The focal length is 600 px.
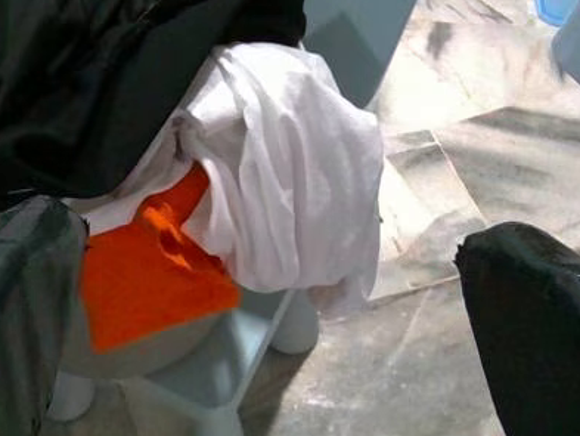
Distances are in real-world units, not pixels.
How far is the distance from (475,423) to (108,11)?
0.813 m

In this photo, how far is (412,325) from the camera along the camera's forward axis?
103.6cm

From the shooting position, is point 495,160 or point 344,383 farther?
point 495,160

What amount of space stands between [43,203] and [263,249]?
29.4cm

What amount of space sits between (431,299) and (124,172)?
2.750 ft

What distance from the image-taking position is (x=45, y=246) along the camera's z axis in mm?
80

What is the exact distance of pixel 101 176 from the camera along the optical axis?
316 mm

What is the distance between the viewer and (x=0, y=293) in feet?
0.216

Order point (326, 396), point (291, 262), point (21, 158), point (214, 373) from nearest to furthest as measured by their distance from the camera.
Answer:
point (21, 158)
point (291, 262)
point (214, 373)
point (326, 396)

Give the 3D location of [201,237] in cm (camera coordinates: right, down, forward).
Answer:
(-5.5, 1.2, 37.1)

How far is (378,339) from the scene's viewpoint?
1.013m

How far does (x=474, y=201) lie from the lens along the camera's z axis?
123.4cm

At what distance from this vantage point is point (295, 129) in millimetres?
367

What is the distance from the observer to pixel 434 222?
119.0 centimetres

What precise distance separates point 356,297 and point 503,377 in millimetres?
382

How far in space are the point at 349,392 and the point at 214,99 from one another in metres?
0.699

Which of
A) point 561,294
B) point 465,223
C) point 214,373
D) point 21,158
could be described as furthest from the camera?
point 465,223

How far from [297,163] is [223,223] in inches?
2.33

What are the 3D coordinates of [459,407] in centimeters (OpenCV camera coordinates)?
(25.9, 29.2, 95.1)

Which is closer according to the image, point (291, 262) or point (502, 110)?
point (291, 262)

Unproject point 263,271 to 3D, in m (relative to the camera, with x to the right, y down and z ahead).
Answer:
(-0.018, 0.035, 0.391)

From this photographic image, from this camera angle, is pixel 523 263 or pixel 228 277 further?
pixel 228 277

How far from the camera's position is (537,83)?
1.493 m
